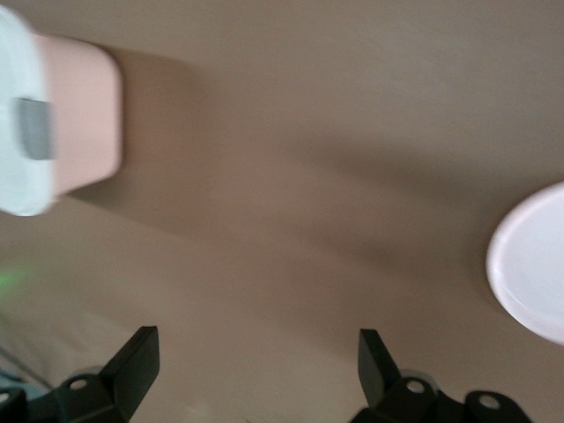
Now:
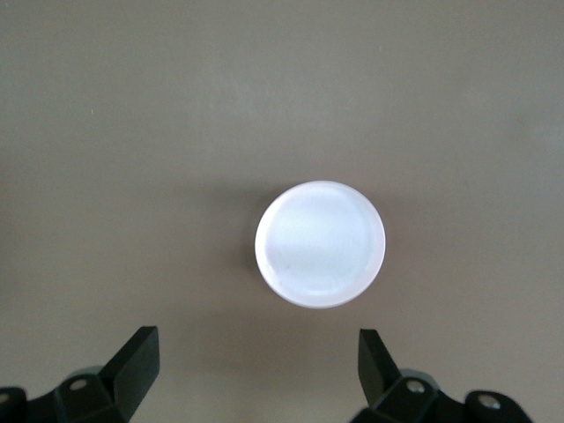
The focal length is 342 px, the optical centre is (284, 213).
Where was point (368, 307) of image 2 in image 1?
out of view
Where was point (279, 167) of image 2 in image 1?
out of view
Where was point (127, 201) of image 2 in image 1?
[343, 153]
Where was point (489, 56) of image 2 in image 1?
out of view
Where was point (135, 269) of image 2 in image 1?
[330, 230]
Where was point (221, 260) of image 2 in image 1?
[436, 247]
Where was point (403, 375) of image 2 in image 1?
on the gripper
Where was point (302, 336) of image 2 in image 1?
[512, 364]
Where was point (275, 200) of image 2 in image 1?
[550, 192]
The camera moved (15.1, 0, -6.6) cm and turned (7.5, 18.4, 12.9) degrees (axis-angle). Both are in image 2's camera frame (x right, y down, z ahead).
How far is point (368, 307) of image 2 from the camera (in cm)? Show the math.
Match in image 1: out of view, so can't triangulate
Estimated depth ≈ 52.5 cm
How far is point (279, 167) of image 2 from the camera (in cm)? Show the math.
Match in image 1: out of view, so can't triangulate
Estimated depth ≈ 48.4 cm
